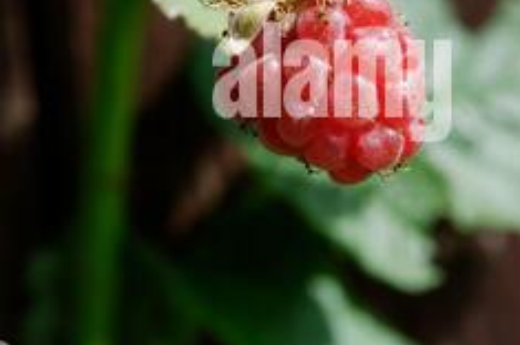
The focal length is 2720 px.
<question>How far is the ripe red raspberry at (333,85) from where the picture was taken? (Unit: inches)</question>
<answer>9.2 inches</answer>
